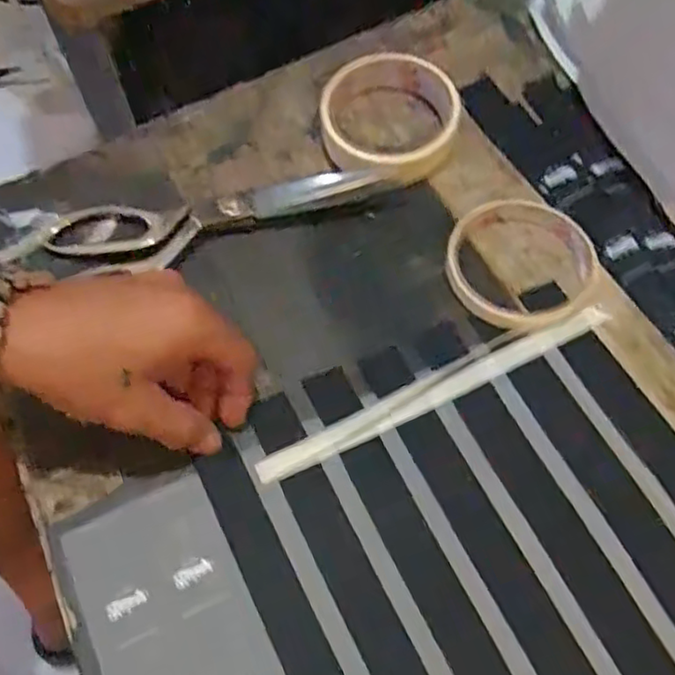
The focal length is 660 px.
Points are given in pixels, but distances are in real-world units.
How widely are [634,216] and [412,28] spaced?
21.2 centimetres

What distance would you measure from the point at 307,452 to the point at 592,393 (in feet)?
0.547

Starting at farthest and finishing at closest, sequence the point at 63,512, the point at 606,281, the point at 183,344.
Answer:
the point at 606,281 > the point at 63,512 > the point at 183,344

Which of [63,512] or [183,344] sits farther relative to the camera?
[63,512]

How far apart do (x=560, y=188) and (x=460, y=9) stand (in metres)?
0.170

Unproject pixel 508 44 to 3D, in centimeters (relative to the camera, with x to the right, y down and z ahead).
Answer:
(12.0, -20.9, 49.4)

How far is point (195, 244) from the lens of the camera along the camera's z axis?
1.356ft

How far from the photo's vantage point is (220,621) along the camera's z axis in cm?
31.9

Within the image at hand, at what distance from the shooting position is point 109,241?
1.366ft

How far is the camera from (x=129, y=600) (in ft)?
1.053

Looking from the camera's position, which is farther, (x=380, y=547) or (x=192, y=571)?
(x=380, y=547)

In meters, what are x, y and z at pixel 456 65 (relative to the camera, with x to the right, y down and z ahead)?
(0.084, -0.196, 0.495)

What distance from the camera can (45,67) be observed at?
39.55 inches

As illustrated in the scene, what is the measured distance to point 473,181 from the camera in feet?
1.474

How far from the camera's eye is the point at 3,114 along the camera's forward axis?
1.033m

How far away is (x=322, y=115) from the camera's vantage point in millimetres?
464

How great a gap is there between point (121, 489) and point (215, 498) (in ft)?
0.174

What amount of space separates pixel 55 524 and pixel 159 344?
0.126 meters

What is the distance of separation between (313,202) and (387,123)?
0.320ft

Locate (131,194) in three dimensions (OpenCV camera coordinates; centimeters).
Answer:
(-13.9, -9.6, 43.6)

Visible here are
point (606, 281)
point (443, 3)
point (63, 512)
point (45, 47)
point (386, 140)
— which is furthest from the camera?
point (45, 47)

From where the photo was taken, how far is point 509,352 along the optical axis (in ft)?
1.282
